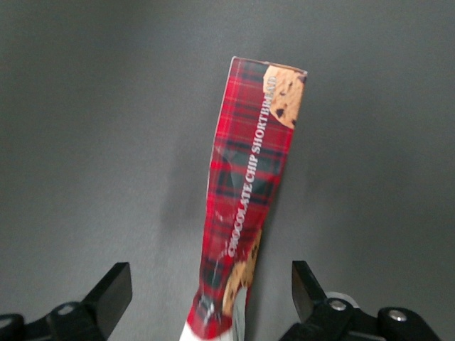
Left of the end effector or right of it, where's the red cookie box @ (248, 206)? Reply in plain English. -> The side of the gripper that the red cookie box @ (248, 206) is on is the right.
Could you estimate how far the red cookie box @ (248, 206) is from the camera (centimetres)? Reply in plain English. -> The camera is separated from the red cookie box @ (248, 206) by 13.2 cm.
